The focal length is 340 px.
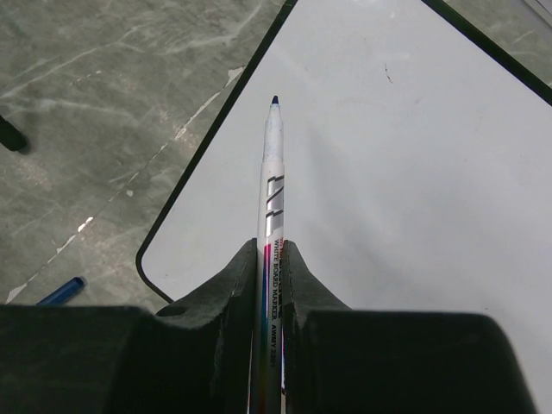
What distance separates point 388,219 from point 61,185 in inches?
12.03

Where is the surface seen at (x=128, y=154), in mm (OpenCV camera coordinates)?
(-153, -50, 336)

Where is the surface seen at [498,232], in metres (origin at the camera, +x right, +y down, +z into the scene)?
(0.132, 0.017, 0.205)

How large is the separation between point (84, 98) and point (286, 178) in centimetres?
24.4

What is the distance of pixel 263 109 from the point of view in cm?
22.0

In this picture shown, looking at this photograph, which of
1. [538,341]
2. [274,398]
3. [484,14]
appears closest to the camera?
[274,398]

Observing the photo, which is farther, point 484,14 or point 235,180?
point 484,14

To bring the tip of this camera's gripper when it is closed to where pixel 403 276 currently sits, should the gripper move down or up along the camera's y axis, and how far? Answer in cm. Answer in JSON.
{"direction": "down", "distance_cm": 3.1}

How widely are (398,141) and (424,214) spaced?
0.050 metres

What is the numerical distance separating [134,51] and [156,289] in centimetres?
24.1

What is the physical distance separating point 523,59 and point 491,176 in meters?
0.294

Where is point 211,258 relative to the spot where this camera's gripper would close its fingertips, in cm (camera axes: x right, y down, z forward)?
(-5.2, 2.5, 12.5)

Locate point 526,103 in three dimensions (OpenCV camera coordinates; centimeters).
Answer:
(13.1, -5.5, 18.0)

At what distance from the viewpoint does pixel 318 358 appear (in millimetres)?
32

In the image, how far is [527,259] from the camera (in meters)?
0.205

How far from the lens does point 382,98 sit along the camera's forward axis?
0.198 metres

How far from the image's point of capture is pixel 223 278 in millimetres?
101

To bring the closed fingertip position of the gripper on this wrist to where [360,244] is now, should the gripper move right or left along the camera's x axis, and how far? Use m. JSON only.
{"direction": "right", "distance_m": 0.059}

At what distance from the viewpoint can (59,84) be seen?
336 mm

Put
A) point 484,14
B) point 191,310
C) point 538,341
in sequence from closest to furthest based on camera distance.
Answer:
point 191,310
point 538,341
point 484,14

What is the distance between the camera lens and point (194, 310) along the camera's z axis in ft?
0.246

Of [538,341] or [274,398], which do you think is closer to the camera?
[274,398]

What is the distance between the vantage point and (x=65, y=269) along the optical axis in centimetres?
32.1

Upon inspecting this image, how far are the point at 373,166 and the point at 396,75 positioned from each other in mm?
55

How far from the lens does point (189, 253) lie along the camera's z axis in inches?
11.00

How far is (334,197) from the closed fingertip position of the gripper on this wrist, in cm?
9.1

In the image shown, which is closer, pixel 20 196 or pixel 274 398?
pixel 274 398
